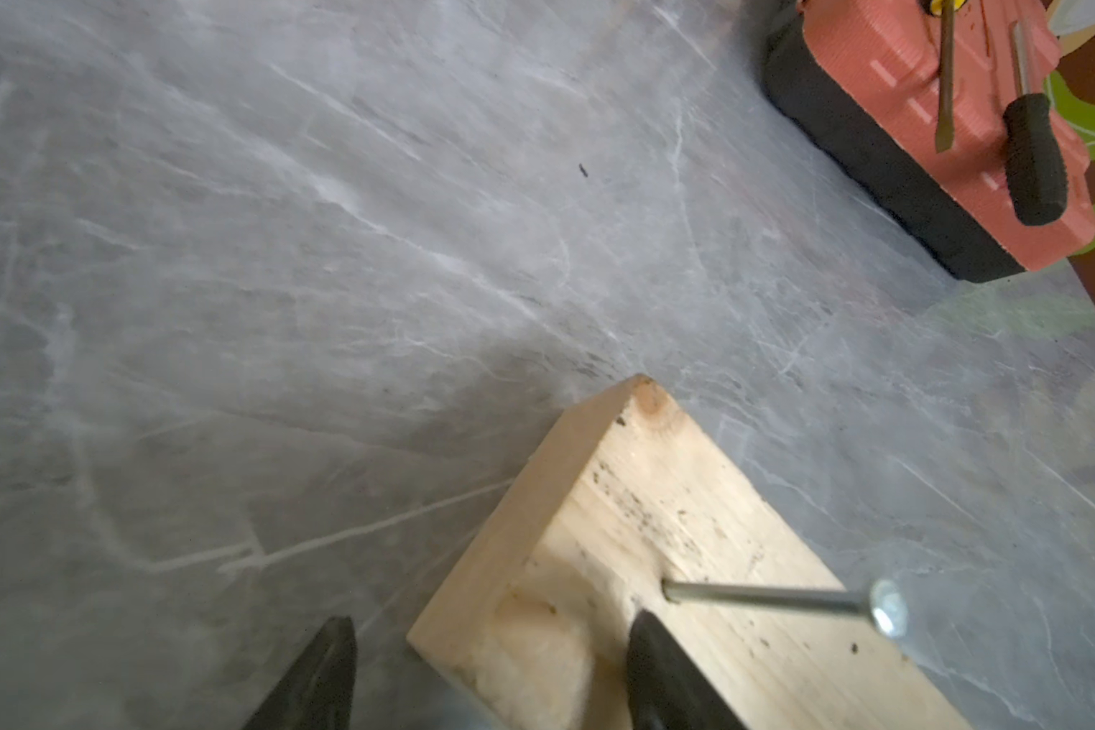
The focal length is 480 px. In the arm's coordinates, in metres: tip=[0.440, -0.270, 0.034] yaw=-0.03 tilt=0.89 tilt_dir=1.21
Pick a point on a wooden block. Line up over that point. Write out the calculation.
Wooden block: pixel (630, 504)
Where the gripper would land: (486, 645)
Offset right in the picture ≈ 0.032 m
Offset up in the picture ≈ 0.026 m
Picture right, in the arm's axes = (cos(yaw), sin(yaw)) = (cos(-0.03), sin(-0.03)) = (1.000, -0.030)
Picture up, in the arm's axes = (-sin(yaw), cos(yaw)) = (0.030, 1.000)
Move = offset right * picture right + offset up * picture up = 0.032 * (1.000, -0.030) + 0.026 * (0.030, 1.000) = (0.033, 0.025) m
Goal = tip + move = (0.440, -0.270) + (0.033, 0.025) = (0.473, -0.245) m
Distance to move = sqrt(0.033^2 + 0.025^2) = 0.041 m
Lined up to begin with (within 0.02 m)? 0.041 >= 0.02, so no
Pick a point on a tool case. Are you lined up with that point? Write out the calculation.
Tool case: pixel (851, 73)
Where the gripper would land: (486, 645)
Offset right in the picture ≈ 0.195 m
Offset up in the picture ≈ 0.229 m
Picture right, in the arm's axes = (cos(yaw), sin(yaw)) = (cos(-0.03), sin(-0.03)) = (1.000, -0.030)
Picture up, in the arm's axes = (-sin(yaw), cos(yaw)) = (0.030, 1.000)
Move = offset right * picture right + offset up * picture up = 0.195 * (1.000, -0.030) + 0.229 * (0.030, 1.000) = (0.202, 0.223) m
Goal = tip + move = (0.440, -0.270) + (0.202, 0.223) = (0.642, -0.047) m
Distance to move = sqrt(0.202^2 + 0.223^2) = 0.301 m
Lined up (within 0.02 m)? 0.301 >= 0.02, so no
